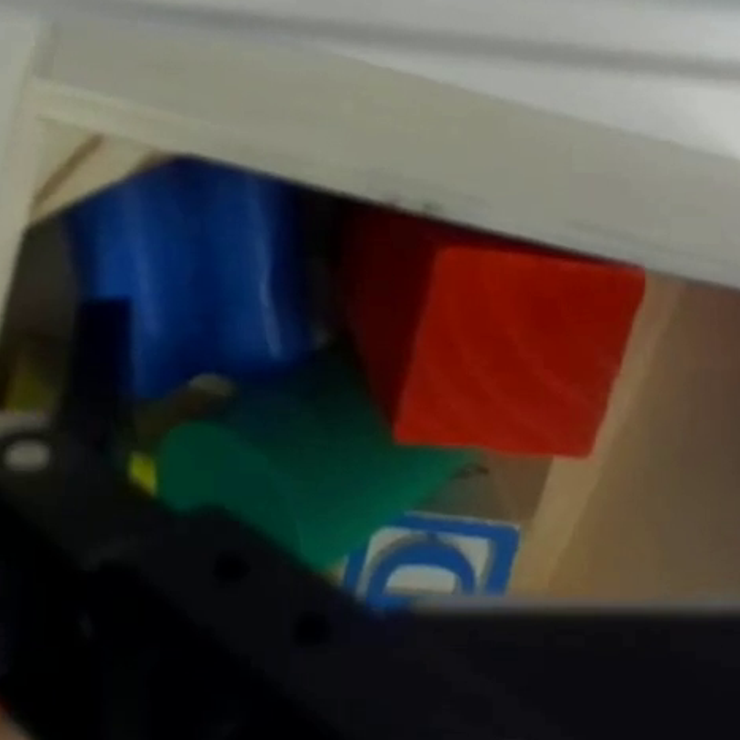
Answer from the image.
the orange block distance from viewpoint (centimetres):
13.8
width (the orange block) (centimetres):
3.4
